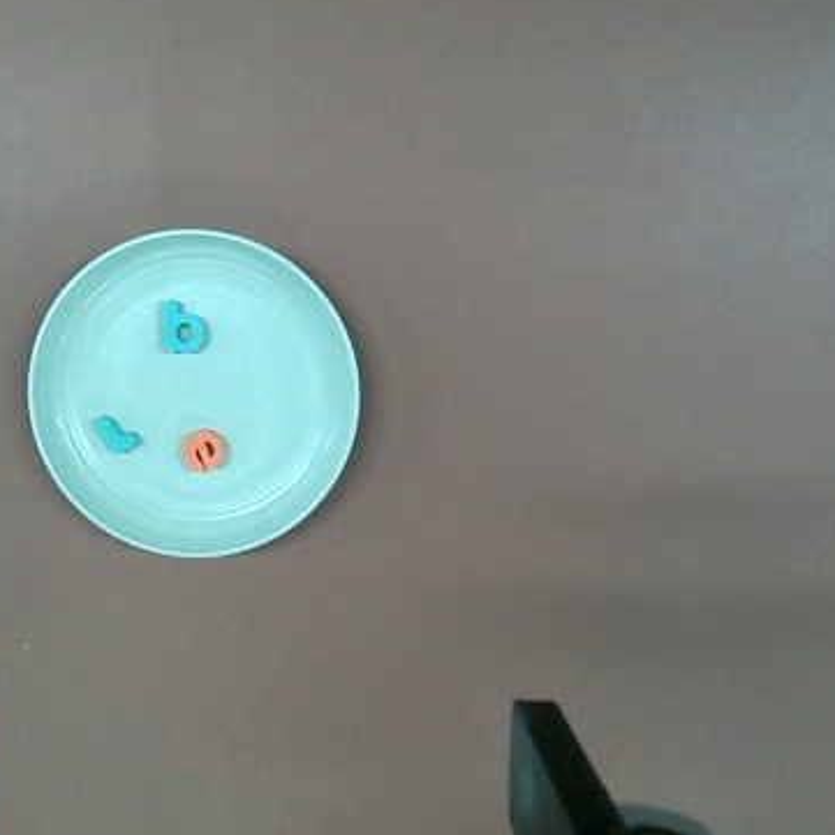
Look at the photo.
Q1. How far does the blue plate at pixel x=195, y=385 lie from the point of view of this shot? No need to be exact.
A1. 55 cm

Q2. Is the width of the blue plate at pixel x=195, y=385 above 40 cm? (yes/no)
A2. no

